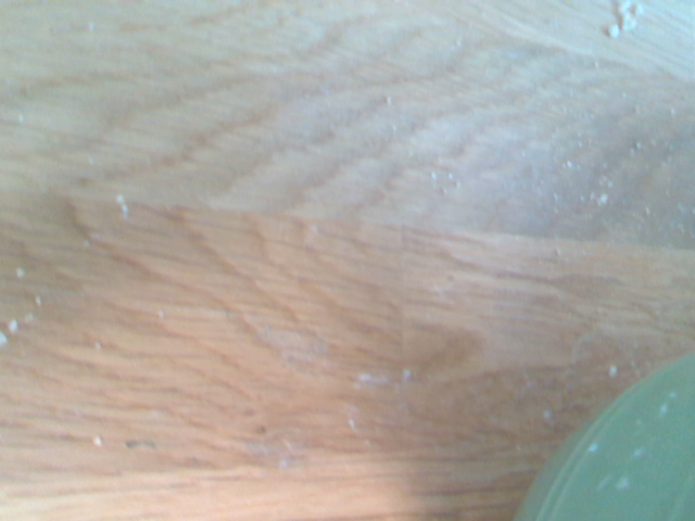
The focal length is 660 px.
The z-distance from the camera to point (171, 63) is 5 inches.
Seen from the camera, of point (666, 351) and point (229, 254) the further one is point (666, 351).
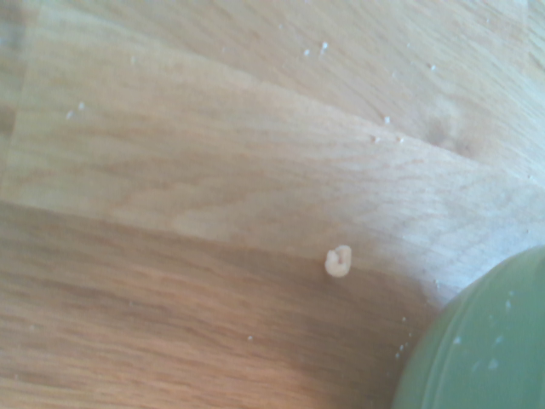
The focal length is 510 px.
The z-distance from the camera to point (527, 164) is 9 inches.
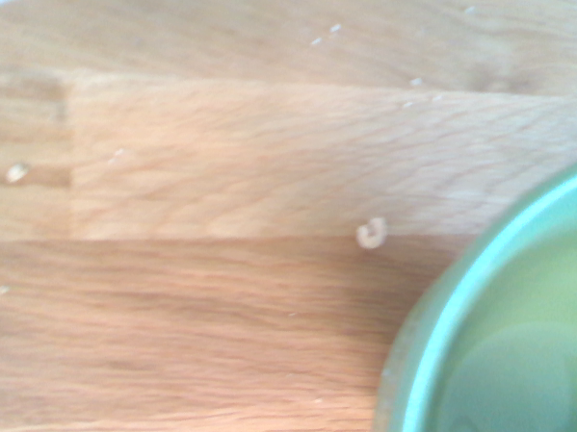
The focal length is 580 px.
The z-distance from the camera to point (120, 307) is 7 inches.
